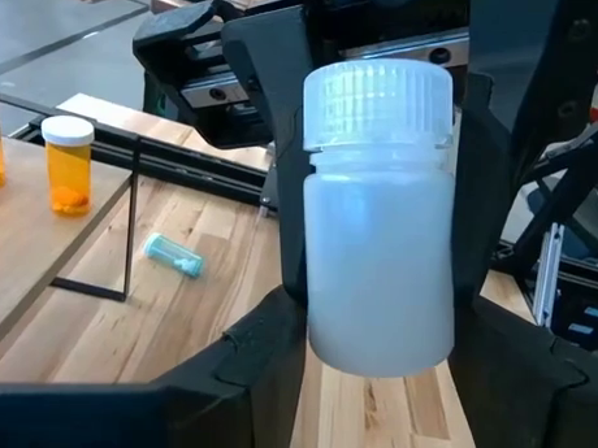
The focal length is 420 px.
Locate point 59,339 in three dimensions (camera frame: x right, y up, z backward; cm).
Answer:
(-20.6, -10.0, -38.3)

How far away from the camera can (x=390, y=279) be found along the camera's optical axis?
84mm

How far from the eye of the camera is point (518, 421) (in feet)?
0.221

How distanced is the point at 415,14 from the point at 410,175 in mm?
72

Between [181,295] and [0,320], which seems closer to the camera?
[0,320]

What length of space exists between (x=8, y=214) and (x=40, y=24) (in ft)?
11.830

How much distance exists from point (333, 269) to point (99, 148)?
0.601m

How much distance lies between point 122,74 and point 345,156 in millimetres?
3195

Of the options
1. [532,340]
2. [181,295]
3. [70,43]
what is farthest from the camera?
[70,43]

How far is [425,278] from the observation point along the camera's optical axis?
3.36 inches

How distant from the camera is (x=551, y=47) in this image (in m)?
0.092

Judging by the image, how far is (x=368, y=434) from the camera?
0.374 meters

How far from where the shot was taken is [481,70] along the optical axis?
0.317 feet

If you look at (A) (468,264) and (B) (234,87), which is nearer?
(A) (468,264)

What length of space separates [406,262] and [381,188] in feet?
0.053

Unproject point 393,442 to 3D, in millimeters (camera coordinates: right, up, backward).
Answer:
(86, -200, -374)

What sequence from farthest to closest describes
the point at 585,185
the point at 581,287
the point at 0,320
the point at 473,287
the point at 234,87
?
the point at 581,287 > the point at 585,185 > the point at 0,320 > the point at 234,87 > the point at 473,287

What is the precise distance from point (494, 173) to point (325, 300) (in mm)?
47

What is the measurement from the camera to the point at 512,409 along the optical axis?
0.227 feet

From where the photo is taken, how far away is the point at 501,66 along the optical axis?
94 millimetres

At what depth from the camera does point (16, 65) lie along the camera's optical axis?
2.594m

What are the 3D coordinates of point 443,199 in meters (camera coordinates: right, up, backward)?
(0.030, 0.005, -0.086)

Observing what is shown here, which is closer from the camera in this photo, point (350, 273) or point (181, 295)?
point (350, 273)
